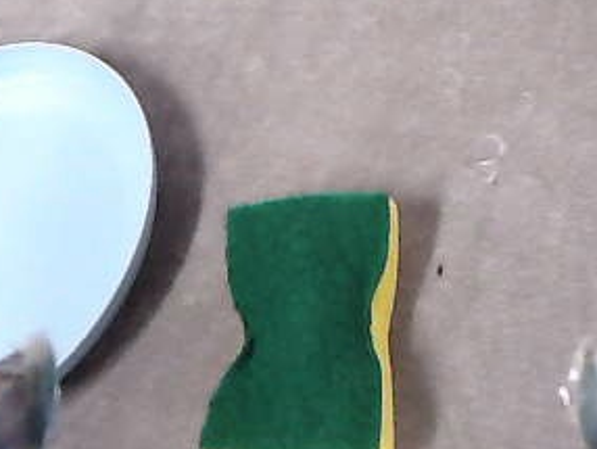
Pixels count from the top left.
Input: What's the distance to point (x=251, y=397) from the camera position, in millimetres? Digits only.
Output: 335
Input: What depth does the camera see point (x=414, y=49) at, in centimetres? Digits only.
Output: 41
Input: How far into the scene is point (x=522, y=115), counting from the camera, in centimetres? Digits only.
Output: 38
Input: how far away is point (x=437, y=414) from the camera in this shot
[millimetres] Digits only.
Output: 341
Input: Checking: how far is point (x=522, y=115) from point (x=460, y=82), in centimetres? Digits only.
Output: 3
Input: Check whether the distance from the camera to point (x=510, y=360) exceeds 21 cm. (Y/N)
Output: Y
